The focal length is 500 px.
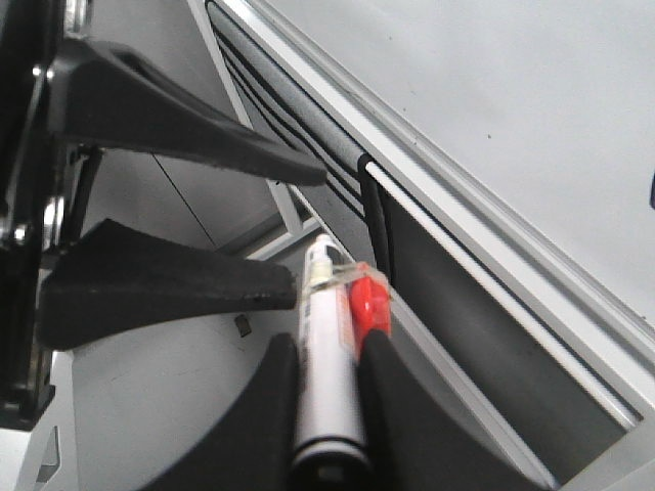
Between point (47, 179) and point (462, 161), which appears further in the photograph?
point (462, 161)

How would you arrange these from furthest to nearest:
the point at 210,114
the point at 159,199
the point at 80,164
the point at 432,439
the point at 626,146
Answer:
the point at 159,199
the point at 626,146
the point at 80,164
the point at 210,114
the point at 432,439

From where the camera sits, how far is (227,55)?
72.0 centimetres

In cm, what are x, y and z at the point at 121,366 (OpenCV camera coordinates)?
(-50.3, 31.6, 120.8)

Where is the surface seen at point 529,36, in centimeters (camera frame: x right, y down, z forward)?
(8.0, -8.0, 20.4)

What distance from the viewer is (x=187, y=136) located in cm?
12.7

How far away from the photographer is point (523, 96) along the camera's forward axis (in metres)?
0.23

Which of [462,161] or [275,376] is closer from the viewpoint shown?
[275,376]

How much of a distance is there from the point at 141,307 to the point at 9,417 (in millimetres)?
52

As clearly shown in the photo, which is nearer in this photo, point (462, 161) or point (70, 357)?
point (462, 161)

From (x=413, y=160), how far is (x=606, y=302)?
179 millimetres

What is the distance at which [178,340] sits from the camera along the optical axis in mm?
1218

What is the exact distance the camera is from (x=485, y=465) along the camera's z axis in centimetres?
6.5

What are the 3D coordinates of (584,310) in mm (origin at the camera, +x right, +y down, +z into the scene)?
(148, 44, 296)

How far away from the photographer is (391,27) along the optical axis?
0.29 meters

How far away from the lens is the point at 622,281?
23.9cm

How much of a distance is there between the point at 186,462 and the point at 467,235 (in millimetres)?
306

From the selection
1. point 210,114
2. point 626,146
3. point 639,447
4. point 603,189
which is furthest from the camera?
point 639,447

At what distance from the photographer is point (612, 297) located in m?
0.25

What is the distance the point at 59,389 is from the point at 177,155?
364 millimetres

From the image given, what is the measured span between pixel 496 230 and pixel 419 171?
8.2 centimetres

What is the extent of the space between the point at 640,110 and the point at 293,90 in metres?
0.41

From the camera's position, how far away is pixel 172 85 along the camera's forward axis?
14.5cm
